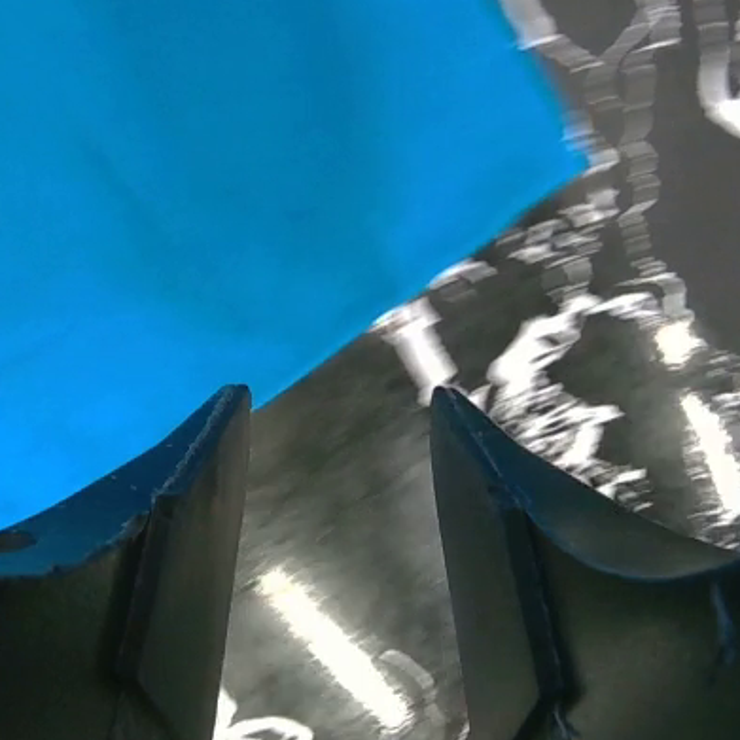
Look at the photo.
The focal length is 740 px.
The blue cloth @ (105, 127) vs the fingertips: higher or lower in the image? Higher.
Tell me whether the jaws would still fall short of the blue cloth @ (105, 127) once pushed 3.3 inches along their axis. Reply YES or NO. NO
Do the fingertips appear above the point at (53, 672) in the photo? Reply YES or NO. YES.
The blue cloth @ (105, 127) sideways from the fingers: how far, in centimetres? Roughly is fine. 4 centimetres left.
